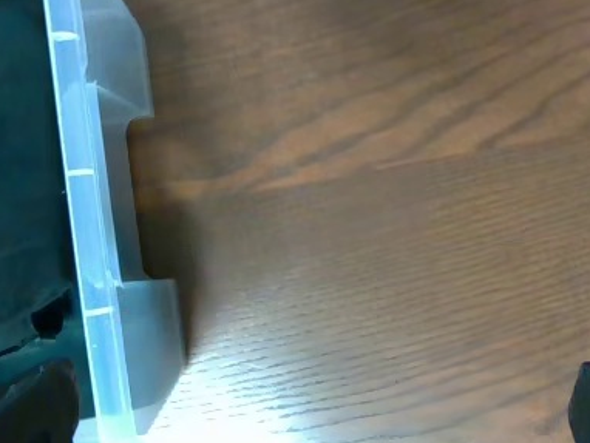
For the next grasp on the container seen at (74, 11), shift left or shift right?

left

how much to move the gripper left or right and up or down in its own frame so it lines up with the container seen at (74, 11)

left: 3.8 inches; up: 2.5 inches

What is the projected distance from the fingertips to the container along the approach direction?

around 5.3 inches

